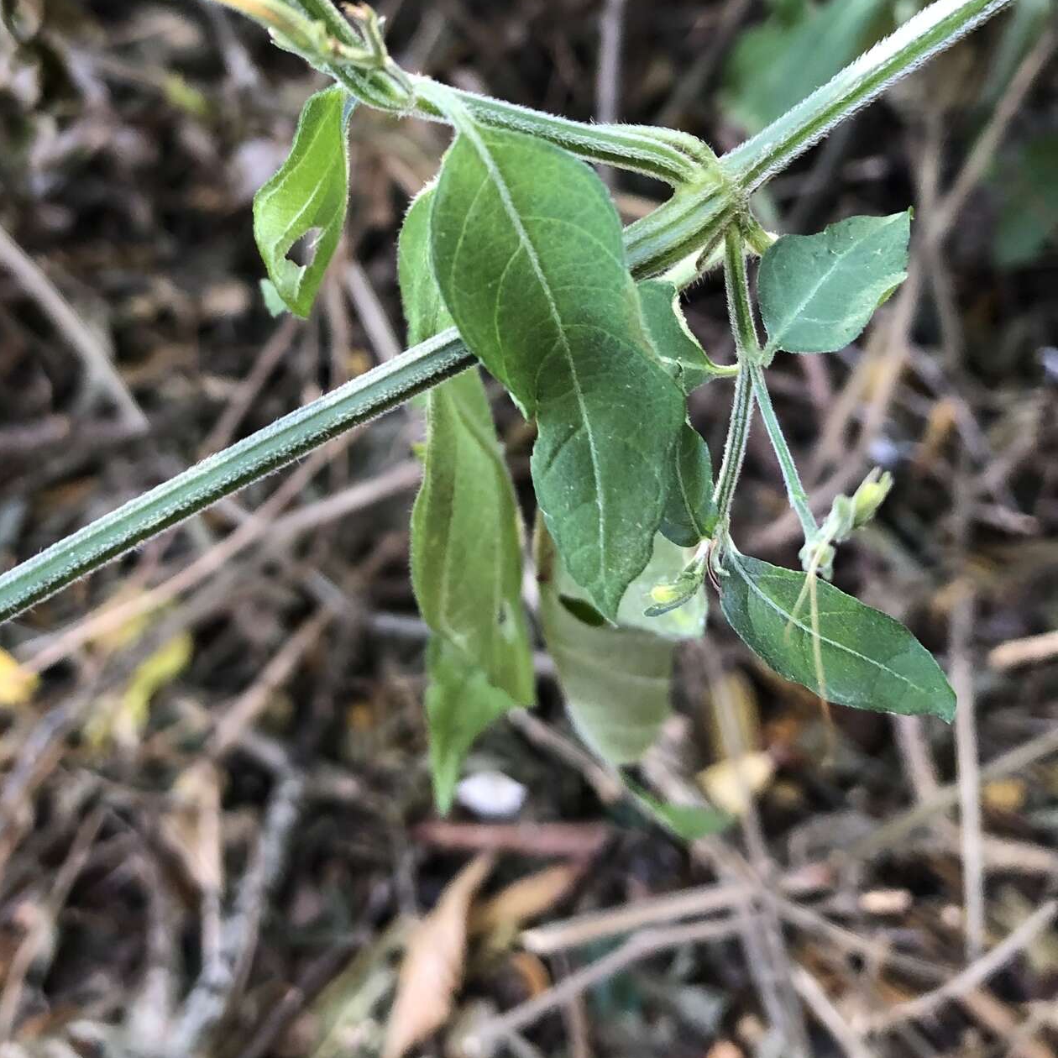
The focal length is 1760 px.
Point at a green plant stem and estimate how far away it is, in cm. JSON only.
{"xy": [757, 375], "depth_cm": 19.6}
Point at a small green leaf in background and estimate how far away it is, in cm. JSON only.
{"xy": [462, 497], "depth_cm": 22.1}
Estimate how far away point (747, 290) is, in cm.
19.8
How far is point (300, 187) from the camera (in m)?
0.198
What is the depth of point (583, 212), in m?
0.179
